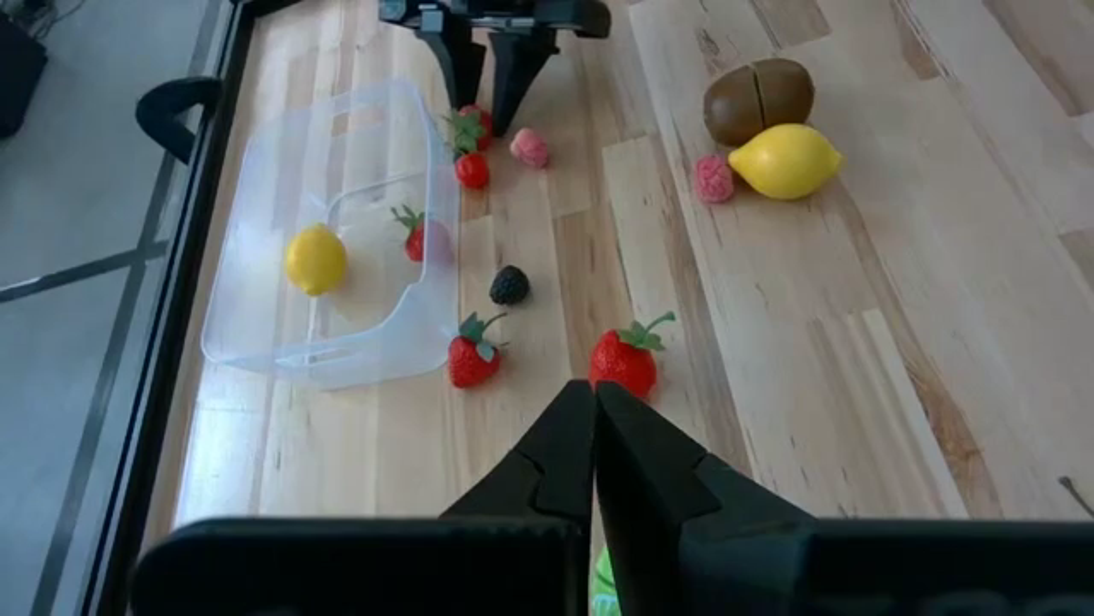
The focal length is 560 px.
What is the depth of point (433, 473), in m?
0.327
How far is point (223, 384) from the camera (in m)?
0.405
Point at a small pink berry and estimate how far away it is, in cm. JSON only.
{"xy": [711, 170], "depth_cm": 34.1}
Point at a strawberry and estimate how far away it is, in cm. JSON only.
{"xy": [472, 353], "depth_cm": 33.5}
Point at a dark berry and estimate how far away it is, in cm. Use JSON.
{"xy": [510, 288], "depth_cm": 35.0}
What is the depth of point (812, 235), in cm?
32.0
